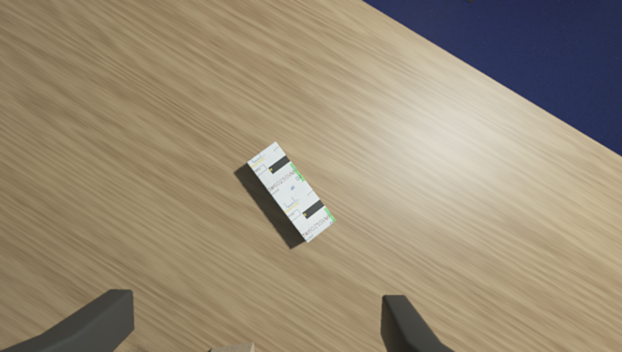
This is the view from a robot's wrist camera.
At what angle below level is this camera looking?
82 degrees
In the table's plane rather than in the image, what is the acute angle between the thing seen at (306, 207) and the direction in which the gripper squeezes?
51 degrees
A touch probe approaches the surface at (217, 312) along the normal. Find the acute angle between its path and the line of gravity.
0 degrees
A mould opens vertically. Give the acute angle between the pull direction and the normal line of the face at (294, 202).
0 degrees
